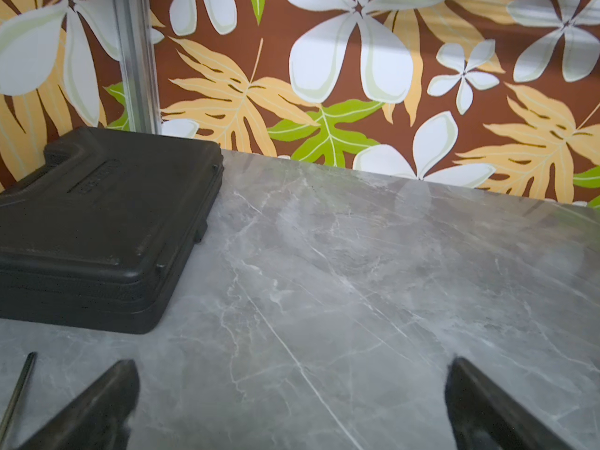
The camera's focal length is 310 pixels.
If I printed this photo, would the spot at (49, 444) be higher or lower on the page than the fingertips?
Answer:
lower
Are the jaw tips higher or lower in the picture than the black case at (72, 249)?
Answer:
lower
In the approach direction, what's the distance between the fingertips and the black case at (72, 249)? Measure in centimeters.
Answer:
about 12.0 centimeters
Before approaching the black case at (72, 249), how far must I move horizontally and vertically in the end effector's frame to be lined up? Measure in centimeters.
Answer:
left by 15.2 centimeters, down by 3.9 centimeters
